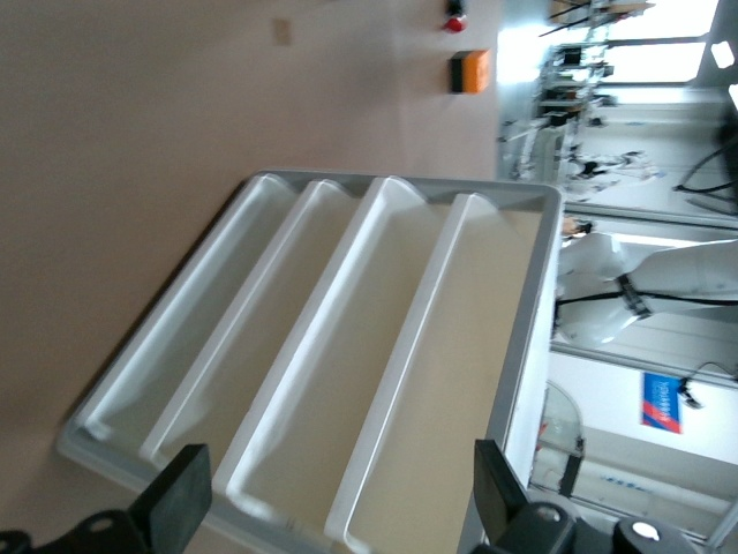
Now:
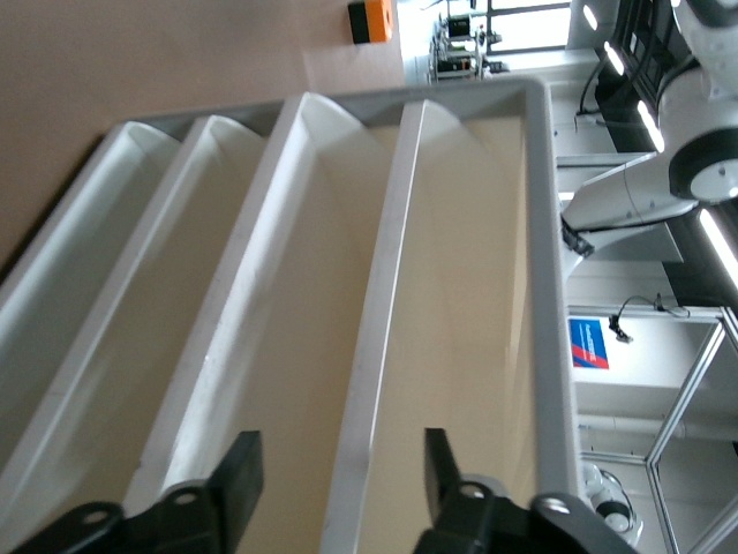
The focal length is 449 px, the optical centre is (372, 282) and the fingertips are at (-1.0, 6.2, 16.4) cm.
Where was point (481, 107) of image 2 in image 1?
[515, 202]
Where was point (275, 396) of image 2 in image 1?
[332, 385]
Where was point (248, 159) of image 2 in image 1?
[342, 213]
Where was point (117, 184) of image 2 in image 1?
[250, 217]
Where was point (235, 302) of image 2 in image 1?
[318, 320]
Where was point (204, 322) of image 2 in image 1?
[297, 330]
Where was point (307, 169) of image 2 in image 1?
[381, 228]
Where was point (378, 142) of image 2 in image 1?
[436, 215]
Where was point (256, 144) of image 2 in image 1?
[350, 203]
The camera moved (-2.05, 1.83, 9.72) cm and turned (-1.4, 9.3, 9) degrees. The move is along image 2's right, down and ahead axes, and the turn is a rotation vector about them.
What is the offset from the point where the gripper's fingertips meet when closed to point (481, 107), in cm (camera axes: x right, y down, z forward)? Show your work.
In image 1: (515, 202)
Lens distortion: small
With the camera's turn undone = (515, 202) rotated by (1.4, -9.3, -9) degrees = (424, 178)
Disparity in y = 178 - 107 = 71 px
Pixels from centre = 178 - 282 = -104 px
Depth = (focal length * move down - pixels from centre * move ahead) / disparity = (449 * 1.83 - (-104) * 9.72) / 71 = (821.67 - (-1010.88)) / 71 = 1832.55 / 71 = 25.8 cm
Right of the camera = (x - centre x) * depth / focal length = (481 - 372) * 25.8 / 449 = 6.3 cm
Down from the camera = (y - centre y) * depth / focal length = (107 - 282) * 25.8 / 449 = -10.1 cm
Offset = (right, down, depth) - fingertips = (6.3, -10.1, 25.8) - (-1.0, 6.2, 16.4) = (7.3, -16.3, 9.4) cm
Between the fingers? no
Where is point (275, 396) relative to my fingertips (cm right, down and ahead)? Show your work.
In image 1: (332, 385)
Lens distortion: small
With the camera's turn undone = (332, 385) rotated by (1.4, -9.3, -9) degrees = (274, 387)
Disparity in y = 387 - 396 = -9 px, too small to triangulate
Depth: about 19.9 cm
Right of the camera = (x - centre x) * depth / focal length = (275 - 372) * 19.9 / 449 = -4.3 cm
Down from the camera = (y - centre y) * depth / focal length = (396 - 282) * 19.9 / 449 = 5.1 cm
Offset = (right, down, depth) - fingertips = (-4.3, 5.1, 19.9) - (-1.0, 6.2, 16.4) = (-3.3, -1.1, 3.5) cm
Between the fingers? no
